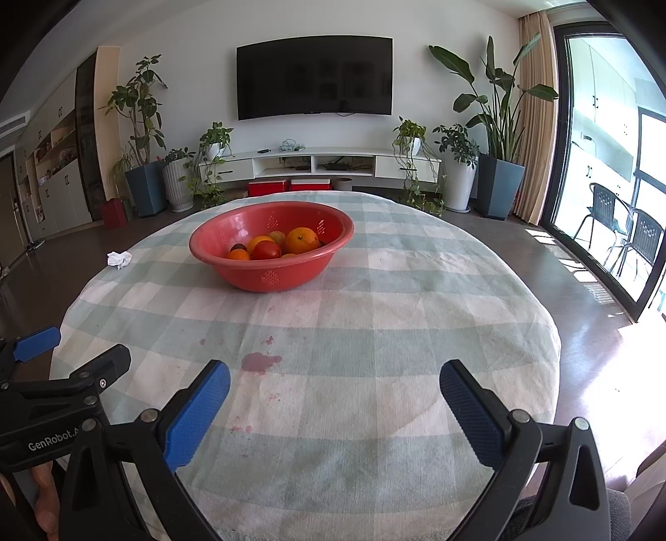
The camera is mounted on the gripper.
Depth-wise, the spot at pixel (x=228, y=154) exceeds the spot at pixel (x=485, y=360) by 172.8 cm.
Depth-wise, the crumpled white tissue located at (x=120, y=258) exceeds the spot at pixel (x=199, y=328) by 8.5 cm.
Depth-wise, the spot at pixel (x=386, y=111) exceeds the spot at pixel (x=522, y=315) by 149.3 cm.
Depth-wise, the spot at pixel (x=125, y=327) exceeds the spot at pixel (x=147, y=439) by 16.9 cm.
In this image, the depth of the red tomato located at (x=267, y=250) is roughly 27.4 cm.
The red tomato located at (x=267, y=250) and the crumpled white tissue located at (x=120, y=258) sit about 28.7 cm from each other.
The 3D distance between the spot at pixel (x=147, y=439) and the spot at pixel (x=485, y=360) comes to 24.1 cm.
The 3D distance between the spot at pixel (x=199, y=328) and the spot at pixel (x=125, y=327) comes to 10.4 cm.
